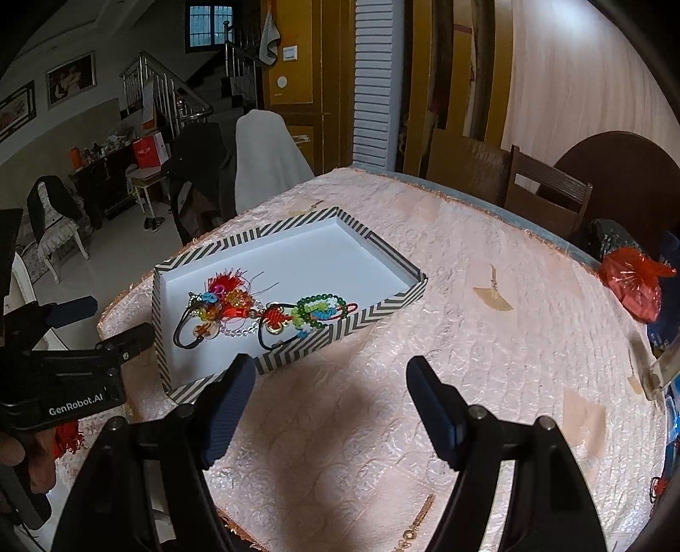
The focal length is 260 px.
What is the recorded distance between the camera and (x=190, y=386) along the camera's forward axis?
0.692 feet

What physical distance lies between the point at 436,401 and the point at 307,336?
0.18m

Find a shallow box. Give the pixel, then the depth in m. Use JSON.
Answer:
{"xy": [382, 314], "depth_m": 0.305}

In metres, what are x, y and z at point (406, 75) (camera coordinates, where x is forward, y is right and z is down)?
(0.874, 0.369, -1.020)

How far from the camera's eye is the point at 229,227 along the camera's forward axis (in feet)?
1.54

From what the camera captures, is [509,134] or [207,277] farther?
[509,134]

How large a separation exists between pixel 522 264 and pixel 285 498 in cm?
53.3

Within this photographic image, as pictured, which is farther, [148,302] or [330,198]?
[330,198]

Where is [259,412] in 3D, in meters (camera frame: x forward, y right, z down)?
(0.228, -0.067, 0.118)

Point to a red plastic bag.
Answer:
(635, 286)

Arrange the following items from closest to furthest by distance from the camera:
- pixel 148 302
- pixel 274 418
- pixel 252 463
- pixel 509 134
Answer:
pixel 252 463
pixel 274 418
pixel 148 302
pixel 509 134

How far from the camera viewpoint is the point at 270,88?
3.429 ft

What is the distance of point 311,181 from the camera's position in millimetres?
642

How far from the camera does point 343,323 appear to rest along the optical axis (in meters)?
0.27

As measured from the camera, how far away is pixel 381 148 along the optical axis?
1103 millimetres

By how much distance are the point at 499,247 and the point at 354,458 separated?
472mm

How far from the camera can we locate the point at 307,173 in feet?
3.48

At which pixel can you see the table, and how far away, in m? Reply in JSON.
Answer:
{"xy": [467, 339], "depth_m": 0.289}

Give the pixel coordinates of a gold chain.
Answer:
(414,527)

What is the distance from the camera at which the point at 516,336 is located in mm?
289

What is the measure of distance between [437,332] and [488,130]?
39.18 inches
